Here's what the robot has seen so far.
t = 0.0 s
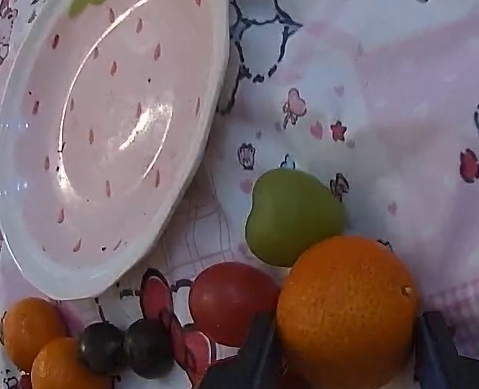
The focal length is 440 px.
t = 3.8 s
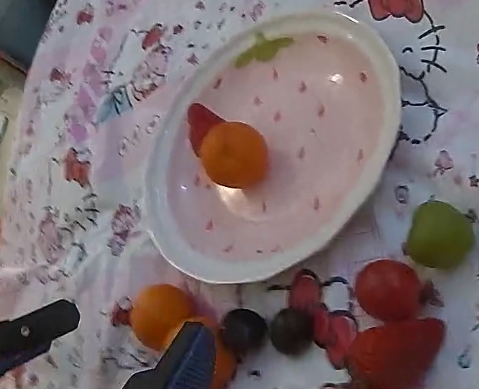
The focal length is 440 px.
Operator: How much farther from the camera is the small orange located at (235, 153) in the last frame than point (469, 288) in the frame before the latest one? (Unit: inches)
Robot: 6.8 inches.
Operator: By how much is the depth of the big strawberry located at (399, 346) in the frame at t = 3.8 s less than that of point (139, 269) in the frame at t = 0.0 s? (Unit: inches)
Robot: 1.1 inches.
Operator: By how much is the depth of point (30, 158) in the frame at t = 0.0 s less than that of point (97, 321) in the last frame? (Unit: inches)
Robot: 2.5 inches.
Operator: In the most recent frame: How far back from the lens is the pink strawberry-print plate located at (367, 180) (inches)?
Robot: 8.7 inches.
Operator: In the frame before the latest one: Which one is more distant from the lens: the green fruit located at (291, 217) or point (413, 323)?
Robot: The green fruit located at (291, 217).
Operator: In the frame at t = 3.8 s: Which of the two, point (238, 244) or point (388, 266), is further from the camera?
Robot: Point (238, 244).
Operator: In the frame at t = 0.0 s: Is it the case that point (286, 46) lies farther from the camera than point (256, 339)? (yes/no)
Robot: Yes.
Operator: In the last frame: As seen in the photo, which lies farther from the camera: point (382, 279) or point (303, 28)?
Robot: Point (303, 28).
